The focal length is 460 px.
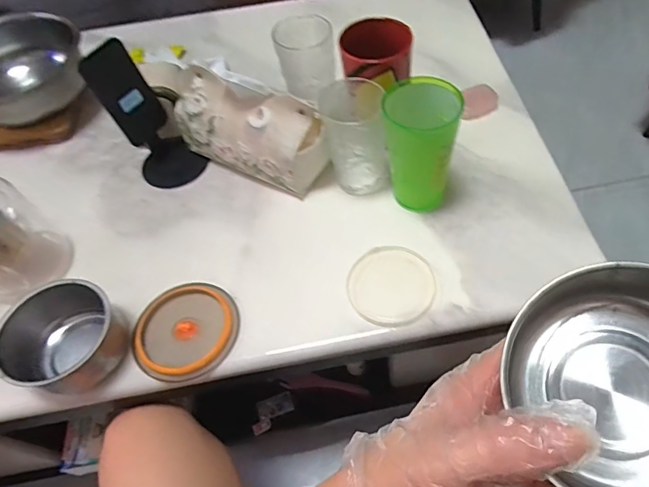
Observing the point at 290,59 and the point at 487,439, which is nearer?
the point at 487,439

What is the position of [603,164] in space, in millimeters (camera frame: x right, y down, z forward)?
(732, -208, 1146)

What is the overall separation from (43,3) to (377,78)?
1050 millimetres

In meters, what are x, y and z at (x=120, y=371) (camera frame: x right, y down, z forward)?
(-0.212, 0.136, 0.517)

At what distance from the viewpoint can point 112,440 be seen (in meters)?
0.535

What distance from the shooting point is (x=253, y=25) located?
33.11 inches

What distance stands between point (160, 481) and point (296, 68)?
0.501m

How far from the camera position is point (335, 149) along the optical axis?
55.5cm

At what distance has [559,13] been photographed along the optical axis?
149.8 centimetres

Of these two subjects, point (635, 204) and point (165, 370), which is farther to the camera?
point (635, 204)

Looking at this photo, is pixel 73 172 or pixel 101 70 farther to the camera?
pixel 73 172

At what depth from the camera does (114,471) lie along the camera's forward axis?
50.8 cm

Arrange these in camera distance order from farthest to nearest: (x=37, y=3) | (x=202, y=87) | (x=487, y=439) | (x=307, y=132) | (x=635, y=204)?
(x=37, y=3) → (x=635, y=204) → (x=202, y=87) → (x=307, y=132) → (x=487, y=439)

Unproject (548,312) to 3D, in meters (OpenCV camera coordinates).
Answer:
(0.098, 0.030, 0.191)

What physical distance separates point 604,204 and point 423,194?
2.446ft

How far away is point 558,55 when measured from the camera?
4.540 ft

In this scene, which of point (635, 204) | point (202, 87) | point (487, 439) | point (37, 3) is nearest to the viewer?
point (487, 439)

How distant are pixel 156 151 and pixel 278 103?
224mm

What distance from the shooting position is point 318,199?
615 millimetres

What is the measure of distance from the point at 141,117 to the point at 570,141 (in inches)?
42.57

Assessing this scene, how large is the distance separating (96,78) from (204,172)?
0.158 meters

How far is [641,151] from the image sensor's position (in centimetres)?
113.5

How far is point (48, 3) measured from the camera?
122.6 cm
